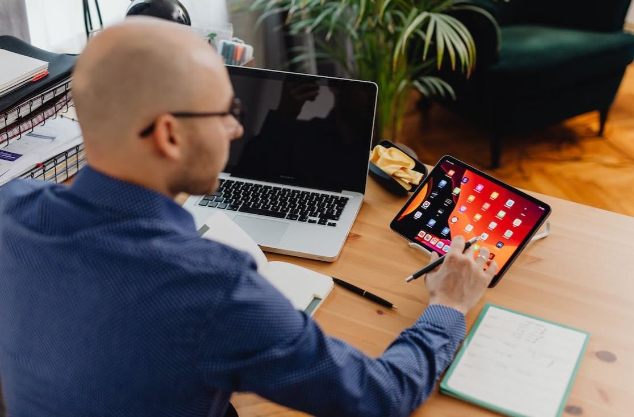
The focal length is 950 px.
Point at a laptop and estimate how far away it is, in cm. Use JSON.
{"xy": [295, 160], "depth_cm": 183.8}
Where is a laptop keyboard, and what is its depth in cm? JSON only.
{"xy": [277, 202], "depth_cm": 181.7}
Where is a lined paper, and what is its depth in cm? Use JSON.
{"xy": [517, 363], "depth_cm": 147.9}
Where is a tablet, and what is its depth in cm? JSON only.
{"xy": [470, 213], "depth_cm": 168.8}
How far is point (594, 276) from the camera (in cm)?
164.9
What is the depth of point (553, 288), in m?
1.625
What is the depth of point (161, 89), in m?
1.268
